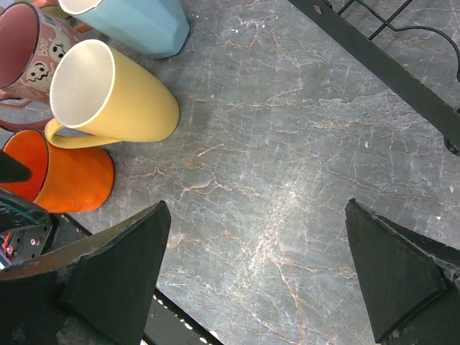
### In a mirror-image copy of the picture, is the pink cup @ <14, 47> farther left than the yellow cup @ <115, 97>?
no

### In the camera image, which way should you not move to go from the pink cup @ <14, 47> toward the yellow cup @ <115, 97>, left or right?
left

